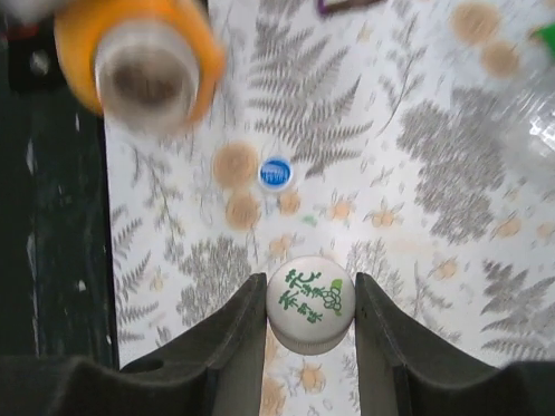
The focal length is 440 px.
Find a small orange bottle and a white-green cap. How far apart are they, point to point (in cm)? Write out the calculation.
Small orange bottle: at (141, 56), depth ≈ 12.8 cm
White-green cap: at (309, 290), depth ≈ 13.8 cm
Difference in the image plane ≈ 8.6 cm
Depth difference = 13.8 − 12.8 = 1.0 cm
Distance = √(difference in the image plane² + depth difference²) = √(8.6² + 1.0²) = 8.7 cm
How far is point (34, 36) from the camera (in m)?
0.41
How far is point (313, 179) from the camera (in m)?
0.36
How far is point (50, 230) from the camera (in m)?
0.38
